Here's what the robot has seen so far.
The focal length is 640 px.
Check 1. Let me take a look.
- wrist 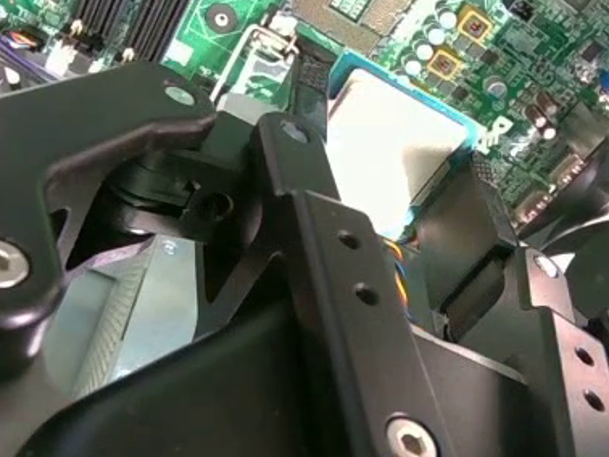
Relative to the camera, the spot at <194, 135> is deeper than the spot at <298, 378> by 0.03 meters.
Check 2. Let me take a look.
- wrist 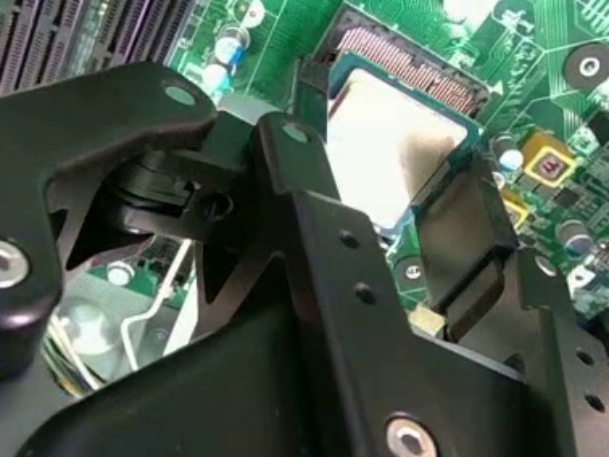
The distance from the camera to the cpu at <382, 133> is 0.15 meters.
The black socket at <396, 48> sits 0.15 meters from the camera.
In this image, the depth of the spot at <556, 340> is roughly 0.10 meters.
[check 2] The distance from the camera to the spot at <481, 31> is 0.15 meters.
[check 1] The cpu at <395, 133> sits 0.15 meters from the camera.
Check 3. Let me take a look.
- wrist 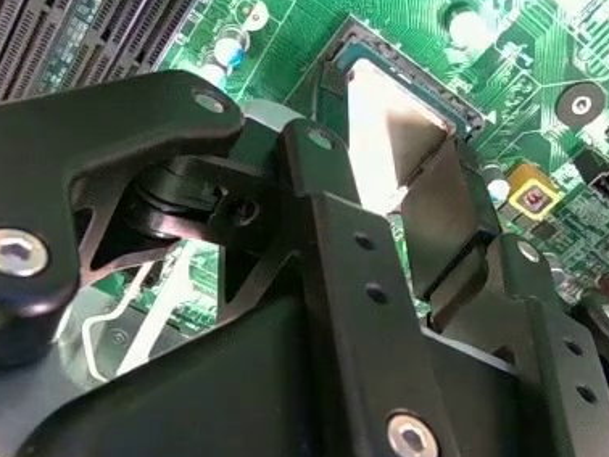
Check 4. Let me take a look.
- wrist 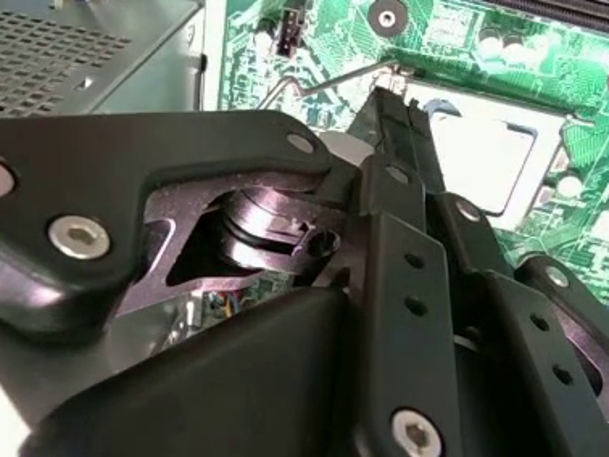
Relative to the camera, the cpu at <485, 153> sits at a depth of 0.21 meters.
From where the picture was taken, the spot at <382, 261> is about 0.09 meters away.
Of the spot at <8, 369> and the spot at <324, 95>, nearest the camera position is the spot at <8, 369>.
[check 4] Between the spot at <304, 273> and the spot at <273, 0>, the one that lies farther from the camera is the spot at <273, 0>.
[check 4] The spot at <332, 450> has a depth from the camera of 0.07 meters.
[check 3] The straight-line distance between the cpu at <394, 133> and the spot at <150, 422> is 0.11 meters.
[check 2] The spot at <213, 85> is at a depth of 0.15 meters.
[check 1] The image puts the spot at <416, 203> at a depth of 0.16 meters.
